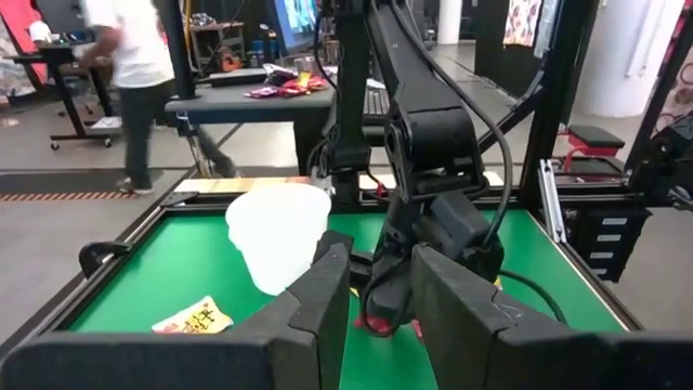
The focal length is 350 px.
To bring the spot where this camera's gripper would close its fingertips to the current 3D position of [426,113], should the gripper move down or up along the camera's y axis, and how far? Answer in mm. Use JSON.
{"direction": "up", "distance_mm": 93}

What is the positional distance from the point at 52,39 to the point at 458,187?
4331 millimetres

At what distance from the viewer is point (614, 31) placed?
336.6cm

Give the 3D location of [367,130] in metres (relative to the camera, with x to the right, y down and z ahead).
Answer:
(0.049, -0.186, 0.962)

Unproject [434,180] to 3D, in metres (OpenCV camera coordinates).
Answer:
(0.074, -0.016, 0.306)

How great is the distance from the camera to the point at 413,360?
402 mm

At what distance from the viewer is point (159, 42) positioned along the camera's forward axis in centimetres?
206.4

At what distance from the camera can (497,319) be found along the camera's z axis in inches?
2.45

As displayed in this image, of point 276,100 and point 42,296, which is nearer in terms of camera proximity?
point 276,100

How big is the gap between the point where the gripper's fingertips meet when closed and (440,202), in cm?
20.0

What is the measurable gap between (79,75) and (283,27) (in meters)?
4.404

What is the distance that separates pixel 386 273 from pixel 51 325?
440 millimetres

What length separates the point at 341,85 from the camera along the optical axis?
0.529 m

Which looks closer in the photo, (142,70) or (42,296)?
(42,296)

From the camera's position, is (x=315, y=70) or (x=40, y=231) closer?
(x=315, y=70)

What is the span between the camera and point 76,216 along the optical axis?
2422mm

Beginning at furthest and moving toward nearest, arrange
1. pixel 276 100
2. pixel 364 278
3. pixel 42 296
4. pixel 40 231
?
pixel 40 231 → pixel 42 296 → pixel 276 100 → pixel 364 278

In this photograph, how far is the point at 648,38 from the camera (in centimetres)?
329.4

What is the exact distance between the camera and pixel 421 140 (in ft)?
0.969

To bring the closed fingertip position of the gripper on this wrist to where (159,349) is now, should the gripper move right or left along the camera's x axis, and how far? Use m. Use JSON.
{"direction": "left", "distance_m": 0.029}

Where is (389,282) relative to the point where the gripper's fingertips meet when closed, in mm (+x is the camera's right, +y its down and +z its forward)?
(29, 64, 240)

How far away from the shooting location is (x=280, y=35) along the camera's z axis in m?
0.859

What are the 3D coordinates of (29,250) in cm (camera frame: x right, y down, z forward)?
(-192.0, 31.4, 208.3)

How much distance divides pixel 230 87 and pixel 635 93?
4.143m

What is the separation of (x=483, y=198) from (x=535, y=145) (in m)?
0.136

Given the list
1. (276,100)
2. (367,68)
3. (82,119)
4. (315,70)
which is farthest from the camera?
(82,119)

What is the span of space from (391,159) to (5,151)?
481.8 cm
